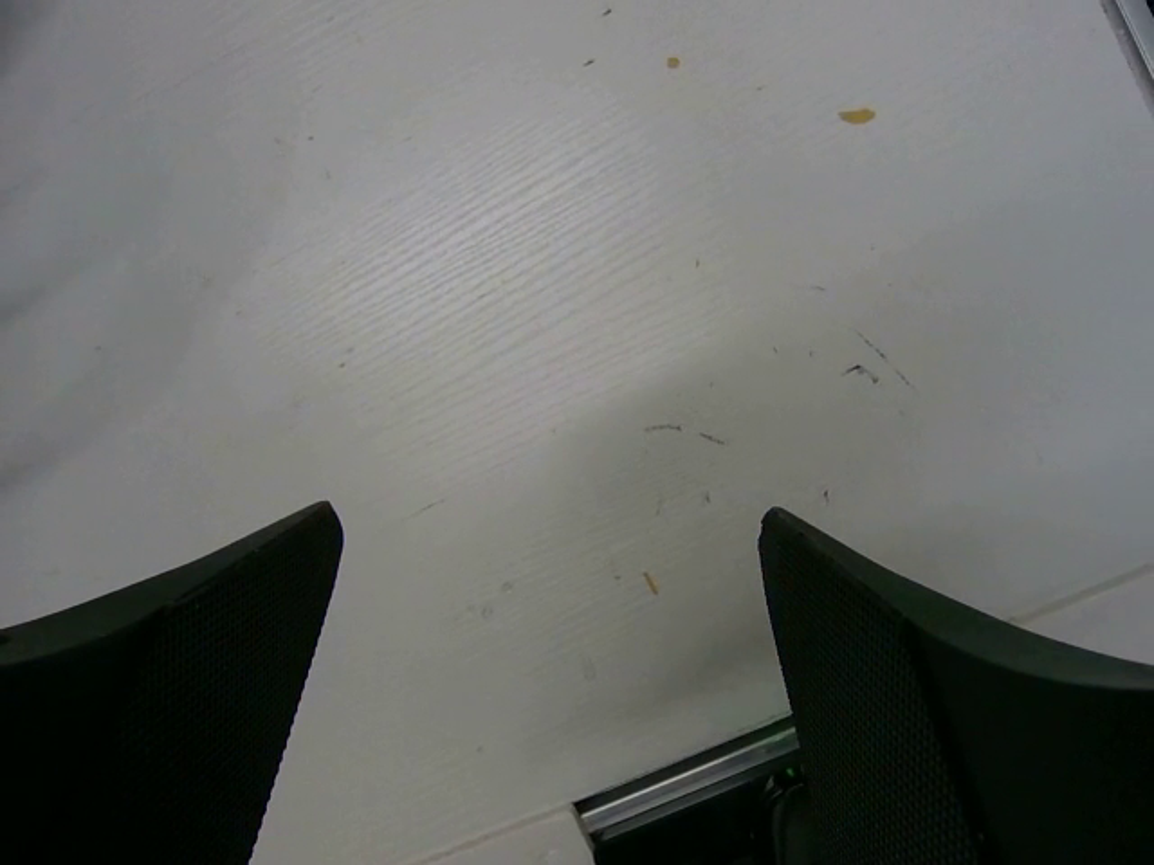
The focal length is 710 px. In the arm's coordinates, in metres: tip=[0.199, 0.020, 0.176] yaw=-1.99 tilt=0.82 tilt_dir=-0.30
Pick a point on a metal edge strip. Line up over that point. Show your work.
Metal edge strip: pixel (686, 784)
Where the gripper would land: (610, 453)
Offset right in the picture ≈ 0.037 m
Offset up in the picture ≈ -0.154 m
Picture right, in the arm's axes = (cos(yaw), sin(yaw)) = (cos(-1.99), sin(-1.99)) = (-0.407, -0.913)
Picture up, in the arm's axes = (-sin(yaw), cos(yaw)) = (0.913, -0.407)
Move = offset right * picture right + offset up * picture up = 0.037 * (-0.407, -0.913) + (-0.154) * (0.913, -0.407) = (-0.156, 0.029) m
Target = tip + move = (0.199, 0.020) + (-0.156, 0.029) = (0.043, 0.049) m
Distance to move = sqrt((-0.156)^2 + 0.029^2) = 0.159 m
Already lined up (within 0.02 m)? 0.159 >= 0.02, so no
